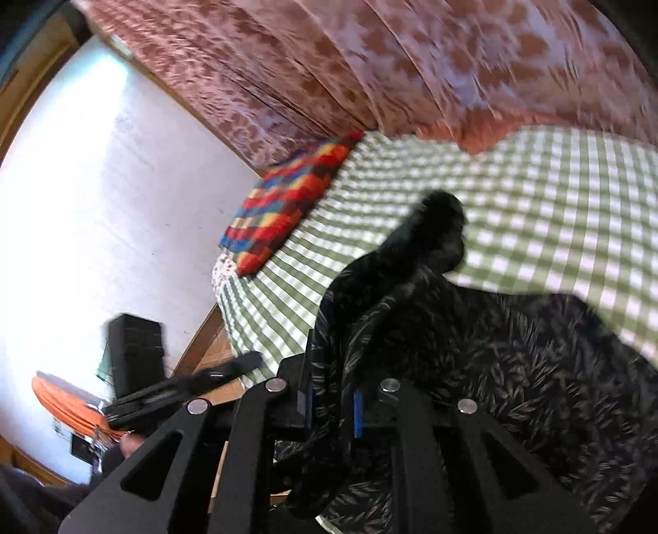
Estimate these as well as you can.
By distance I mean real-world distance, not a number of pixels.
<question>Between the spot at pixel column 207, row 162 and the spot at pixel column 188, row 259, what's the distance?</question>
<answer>688mm.</answer>
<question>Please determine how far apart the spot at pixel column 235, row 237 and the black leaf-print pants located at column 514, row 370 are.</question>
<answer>678mm.</answer>
